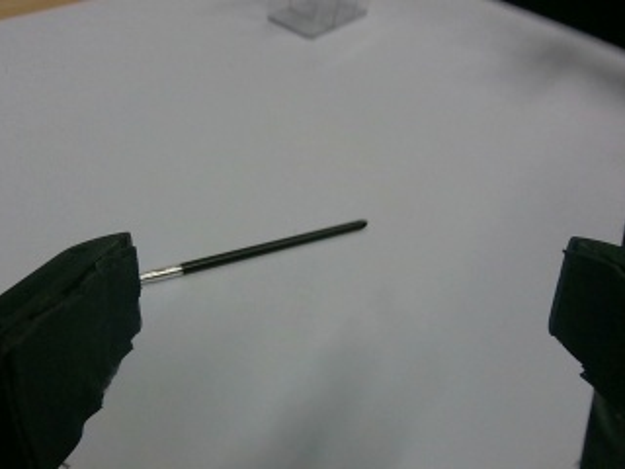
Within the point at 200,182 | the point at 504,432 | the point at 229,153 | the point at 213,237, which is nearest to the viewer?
the point at 504,432

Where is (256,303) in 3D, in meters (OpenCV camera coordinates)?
(-0.029, 0.036, 0.218)

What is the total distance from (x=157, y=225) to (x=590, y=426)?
24.7cm

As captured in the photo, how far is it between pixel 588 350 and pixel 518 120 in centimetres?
38.7

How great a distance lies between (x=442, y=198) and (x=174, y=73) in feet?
0.781

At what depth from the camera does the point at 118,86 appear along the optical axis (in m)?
0.320

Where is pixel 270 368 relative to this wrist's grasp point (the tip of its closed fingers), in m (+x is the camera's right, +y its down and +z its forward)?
(-0.027, 0.055, 0.083)

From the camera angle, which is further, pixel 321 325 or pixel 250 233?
pixel 250 233

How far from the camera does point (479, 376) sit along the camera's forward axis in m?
0.216

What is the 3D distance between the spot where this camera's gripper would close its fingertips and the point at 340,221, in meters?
0.158

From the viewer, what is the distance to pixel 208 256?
231 mm

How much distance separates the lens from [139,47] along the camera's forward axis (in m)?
0.365

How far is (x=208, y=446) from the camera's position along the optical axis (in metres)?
0.169

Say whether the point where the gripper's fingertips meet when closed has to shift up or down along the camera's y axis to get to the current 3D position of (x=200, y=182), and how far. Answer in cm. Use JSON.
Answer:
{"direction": "up", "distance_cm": 4.0}

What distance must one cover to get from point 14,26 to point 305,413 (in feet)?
1.277

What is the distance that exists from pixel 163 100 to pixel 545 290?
29.8cm

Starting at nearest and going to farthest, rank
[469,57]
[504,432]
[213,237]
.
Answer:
1. [504,432]
2. [213,237]
3. [469,57]

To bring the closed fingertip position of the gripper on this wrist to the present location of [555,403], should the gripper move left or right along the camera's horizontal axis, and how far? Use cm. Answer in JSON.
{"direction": "right", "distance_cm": 11.5}

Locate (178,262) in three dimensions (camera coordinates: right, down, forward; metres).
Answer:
(-0.071, 0.015, 0.225)

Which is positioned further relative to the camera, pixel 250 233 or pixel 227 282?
pixel 250 233

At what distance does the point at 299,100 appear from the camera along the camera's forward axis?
0.358m

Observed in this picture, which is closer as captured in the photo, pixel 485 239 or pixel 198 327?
pixel 198 327

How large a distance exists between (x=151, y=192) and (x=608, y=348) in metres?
0.237

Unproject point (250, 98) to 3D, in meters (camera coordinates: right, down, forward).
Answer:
(-0.051, -0.111, 0.345)

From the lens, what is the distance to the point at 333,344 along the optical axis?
0.693ft

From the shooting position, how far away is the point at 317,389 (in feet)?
0.636

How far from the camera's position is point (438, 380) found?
0.210m
